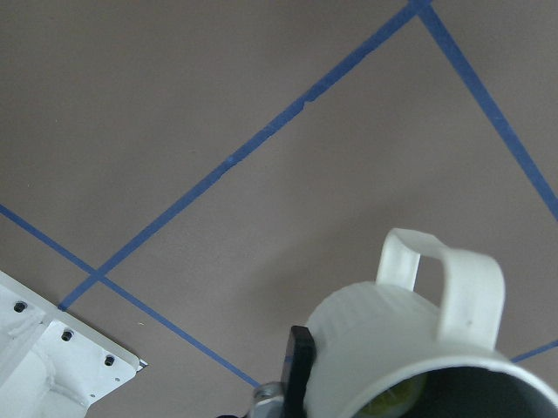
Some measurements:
Tell me which of pixel <283, 287> and pixel <282, 140> is more distant from the lens.
A) pixel <283, 287>
B) pixel <282, 140>
=> A)
Tell me which of pixel <514, 266> and pixel <259, 349> is more distant from the lens.
A) pixel <259, 349>
B) pixel <514, 266>
=> A)
Tell me which of pixel <291, 320> and pixel <17, 146> is more distant from the lens.
A) pixel <17, 146>
B) pixel <291, 320>
=> B)
Depth reading at pixel <197, 257>?
A) 409 mm
B) 740 mm
C) 1337 mm
D) 226 mm
=> A)
Can you estimate how far pixel <291, 320> is from pixel <259, 349>?
A) 20 mm
B) 117 mm
C) 35 mm
D) 64 mm
=> D)
how far away is pixel <283, 287> from pixel <282, 140>
A) 778 mm
B) 1687 mm
C) 358 mm
D) 165 mm
=> D)
what's the real distance pixel <197, 257> to pixel <17, 146>
A) 187 mm
B) 129 mm
=> A)
